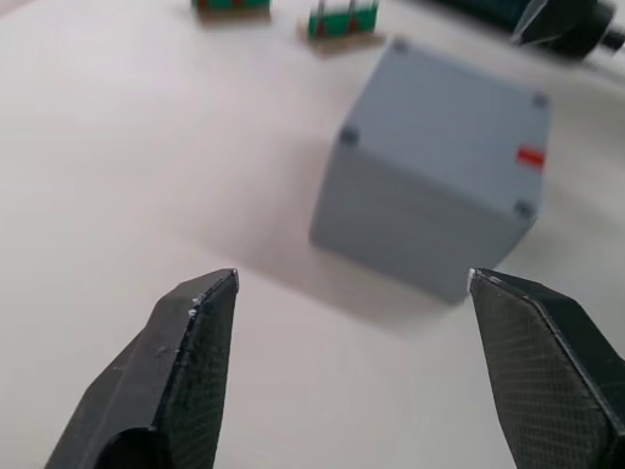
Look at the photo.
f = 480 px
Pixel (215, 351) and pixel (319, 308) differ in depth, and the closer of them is pixel (215, 351).
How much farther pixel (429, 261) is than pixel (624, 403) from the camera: 12.5 centimeters.
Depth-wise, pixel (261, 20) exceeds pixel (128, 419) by 24.0 centimeters.
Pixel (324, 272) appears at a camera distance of 19.5 centimeters.
